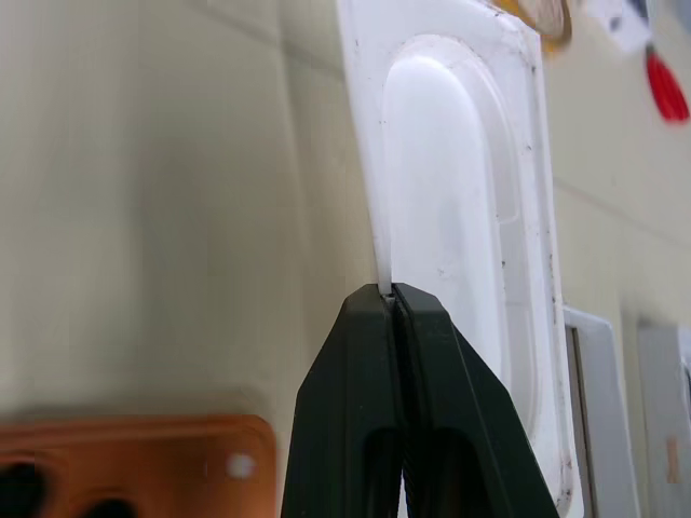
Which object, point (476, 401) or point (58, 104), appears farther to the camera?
point (58, 104)

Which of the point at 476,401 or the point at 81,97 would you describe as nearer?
the point at 476,401

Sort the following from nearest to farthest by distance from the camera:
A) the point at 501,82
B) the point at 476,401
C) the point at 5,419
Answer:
the point at 476,401, the point at 5,419, the point at 501,82

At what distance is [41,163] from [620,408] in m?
0.356

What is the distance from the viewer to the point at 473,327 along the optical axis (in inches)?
5.76

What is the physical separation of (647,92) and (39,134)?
0.602m

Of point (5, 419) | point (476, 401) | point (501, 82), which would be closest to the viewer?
point (476, 401)

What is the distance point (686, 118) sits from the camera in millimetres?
554

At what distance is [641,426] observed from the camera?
0.320m

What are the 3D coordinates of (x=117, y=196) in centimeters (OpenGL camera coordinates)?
(-7.7, 2.2, -14.2)

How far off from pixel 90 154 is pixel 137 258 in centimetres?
3.8

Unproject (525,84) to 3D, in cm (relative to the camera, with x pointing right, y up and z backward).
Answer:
(7.0, 6.9, -16.4)

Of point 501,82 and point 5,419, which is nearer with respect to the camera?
point 5,419

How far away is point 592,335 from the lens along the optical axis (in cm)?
29.7

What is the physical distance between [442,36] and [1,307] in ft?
0.515

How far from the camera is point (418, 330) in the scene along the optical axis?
2.82 inches

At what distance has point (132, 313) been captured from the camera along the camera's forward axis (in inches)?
5.37

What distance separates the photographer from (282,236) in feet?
0.569

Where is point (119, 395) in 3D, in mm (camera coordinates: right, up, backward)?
(-68, -41, -127)

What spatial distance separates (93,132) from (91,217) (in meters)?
0.030

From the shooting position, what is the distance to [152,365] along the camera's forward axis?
0.135 metres

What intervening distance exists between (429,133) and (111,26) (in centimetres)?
12.1

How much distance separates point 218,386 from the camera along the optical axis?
0.475ft
